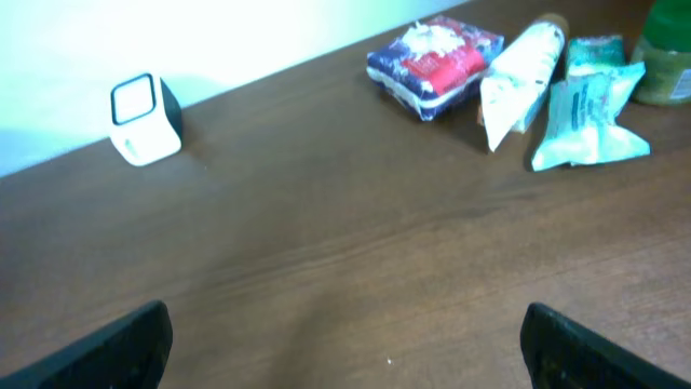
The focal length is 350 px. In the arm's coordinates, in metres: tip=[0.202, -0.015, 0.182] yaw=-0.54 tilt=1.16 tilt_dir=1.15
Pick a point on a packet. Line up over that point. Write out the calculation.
Packet: pixel (586, 141)
Spot straight below the gripper: below the picture
Error right in the picture: about 0.179 m
Error up in the picture: about 0.202 m
Picture right, in the arm's axes = (cos(yaw), sin(yaw)) = (cos(-0.54), sin(-0.54)) = (0.858, -0.514)
Picture up, in the arm's axes = (-sin(yaw), cos(yaw)) = (0.514, 0.858)
Move = error right * picture right + error up * picture up = 0.179 * (0.858, -0.514) + 0.202 * (0.514, 0.858) = (0.257, 0.081) m
New position = tip + move = (0.202, -0.015) + (0.257, 0.081) = (0.459, 0.066) m
Length of the move = sqrt(0.257^2 + 0.081^2) = 0.269 m
Already lined up (within 0.02 m)? 0.269 >= 0.02, so no
